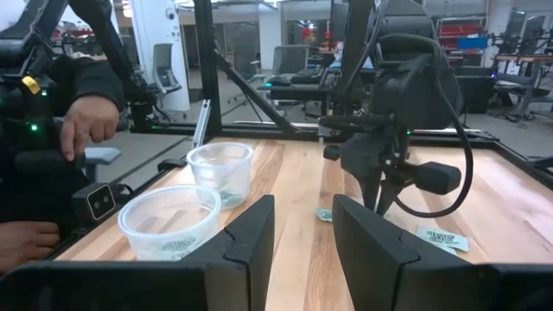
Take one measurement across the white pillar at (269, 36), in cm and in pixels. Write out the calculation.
Actual span ≈ 30.6 cm
Edge pixels: (260, 37), (282, 36)
Apparent span = √((282 − 260)² + (37 − 36)²) = 22 px
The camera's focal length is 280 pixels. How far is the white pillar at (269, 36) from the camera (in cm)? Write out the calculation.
Depth = focal length × actual span ÷ apparent span = 280 × 30.6 ÷ 22 = 389.5 cm
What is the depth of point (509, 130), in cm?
327.5
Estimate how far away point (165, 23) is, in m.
3.572
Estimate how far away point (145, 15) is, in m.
3.502
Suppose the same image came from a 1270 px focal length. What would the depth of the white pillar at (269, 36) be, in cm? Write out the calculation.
Depth = focal length × actual span ÷ apparent span = 1270 × 30.6 ÷ 22 = 1766.5 cm
